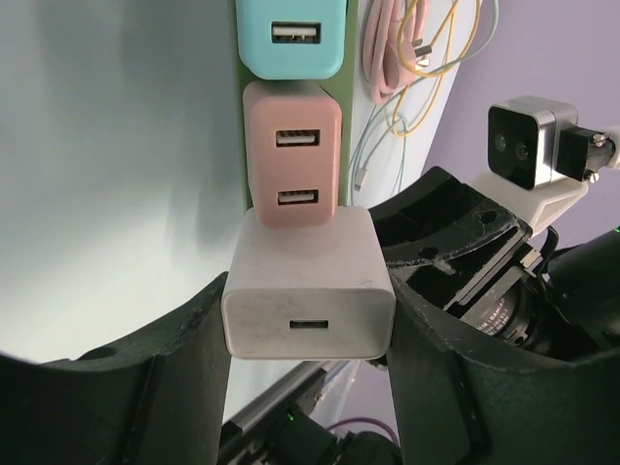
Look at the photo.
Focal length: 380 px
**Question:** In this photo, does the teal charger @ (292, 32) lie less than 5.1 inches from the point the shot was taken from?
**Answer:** Yep

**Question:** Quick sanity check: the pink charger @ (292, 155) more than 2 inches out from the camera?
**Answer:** Yep

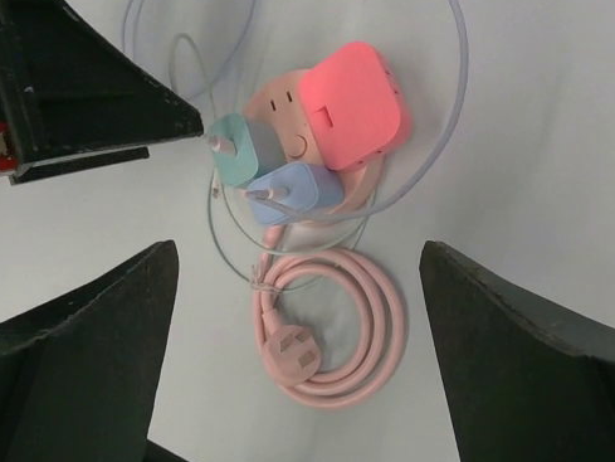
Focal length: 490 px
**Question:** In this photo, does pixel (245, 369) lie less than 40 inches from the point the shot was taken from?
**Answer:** Yep

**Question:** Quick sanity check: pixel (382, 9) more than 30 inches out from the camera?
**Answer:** Nope

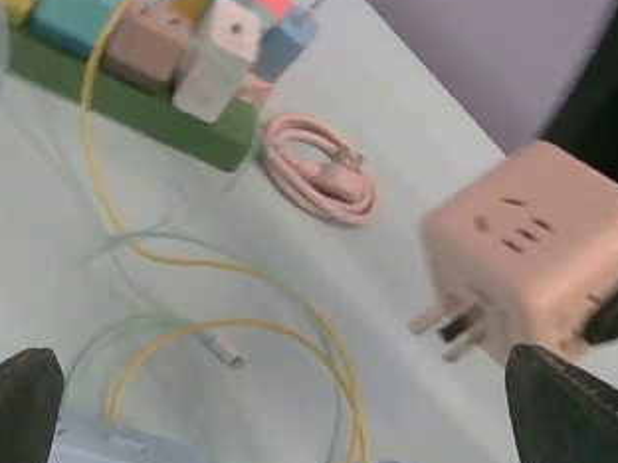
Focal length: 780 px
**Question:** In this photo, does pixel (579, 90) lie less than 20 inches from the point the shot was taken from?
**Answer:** Yep

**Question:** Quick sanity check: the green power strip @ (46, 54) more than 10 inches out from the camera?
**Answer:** Yep

